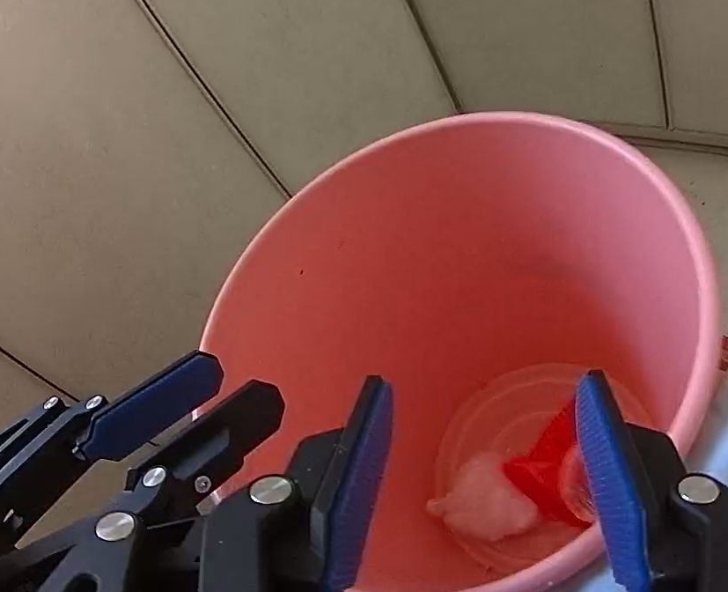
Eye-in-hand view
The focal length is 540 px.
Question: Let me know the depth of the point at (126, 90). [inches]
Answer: Approximately 19.7 in

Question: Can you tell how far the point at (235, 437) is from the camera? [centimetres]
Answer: Approximately 15.4 cm

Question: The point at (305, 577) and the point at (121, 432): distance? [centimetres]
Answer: Approximately 12.8 cm

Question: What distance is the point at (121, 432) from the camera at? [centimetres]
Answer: Approximately 17.1 cm

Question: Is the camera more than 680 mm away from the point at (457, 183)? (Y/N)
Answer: N

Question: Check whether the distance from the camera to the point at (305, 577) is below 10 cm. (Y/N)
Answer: Y

